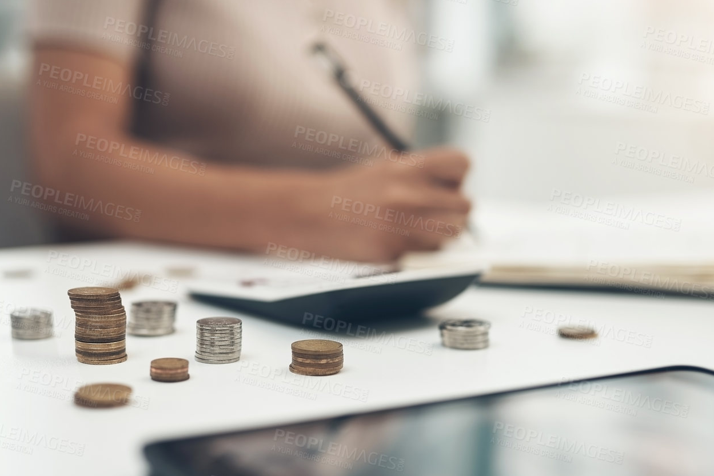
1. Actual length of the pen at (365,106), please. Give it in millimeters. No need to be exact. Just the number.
135
